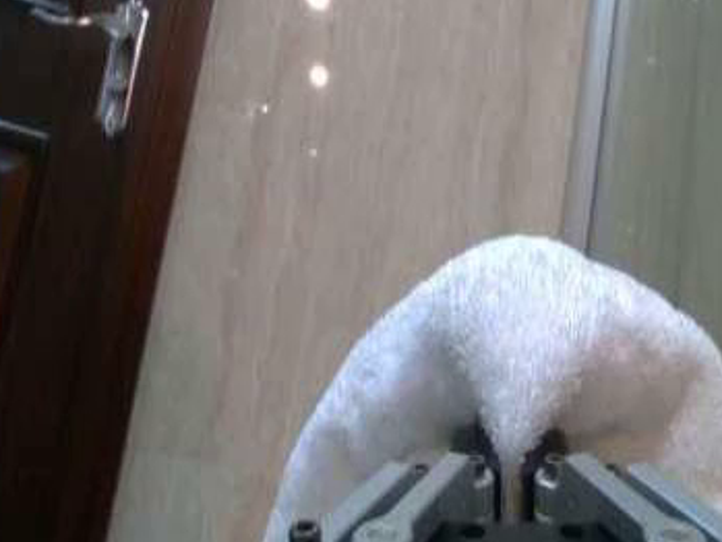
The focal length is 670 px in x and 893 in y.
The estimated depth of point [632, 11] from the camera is 93.4 centimeters.
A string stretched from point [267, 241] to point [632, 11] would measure 58.2 centimeters.
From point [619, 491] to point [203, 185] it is 80.0 centimeters.
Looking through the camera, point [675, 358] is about 19.5 centimeters away.
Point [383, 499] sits 15.4 centimeters from the camera.
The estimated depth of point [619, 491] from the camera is 14.4 centimeters.
